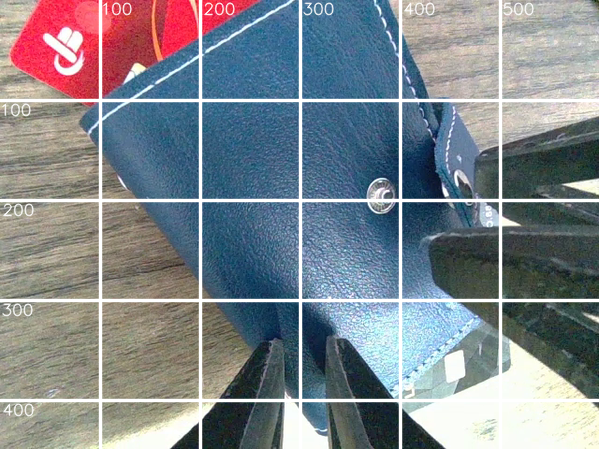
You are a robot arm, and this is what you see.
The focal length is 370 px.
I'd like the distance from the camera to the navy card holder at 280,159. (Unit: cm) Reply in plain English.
8.4 centimetres, roughly.
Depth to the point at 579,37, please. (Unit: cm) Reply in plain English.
I'd say 14.0 centimetres.
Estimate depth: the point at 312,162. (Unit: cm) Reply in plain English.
8.6 centimetres.
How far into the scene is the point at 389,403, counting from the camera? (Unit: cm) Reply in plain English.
Close to 6.1 centimetres.
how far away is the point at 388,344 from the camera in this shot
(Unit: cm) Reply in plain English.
Its depth is about 9.8 centimetres.
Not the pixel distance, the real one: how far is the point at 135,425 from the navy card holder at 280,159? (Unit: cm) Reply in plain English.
~8.3 centimetres
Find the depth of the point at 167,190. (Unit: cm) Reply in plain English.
I'd say 7.9 centimetres.
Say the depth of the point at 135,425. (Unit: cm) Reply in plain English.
It's roughly 10.0 centimetres from the lens.
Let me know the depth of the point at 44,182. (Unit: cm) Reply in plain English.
8.8 centimetres, roughly.
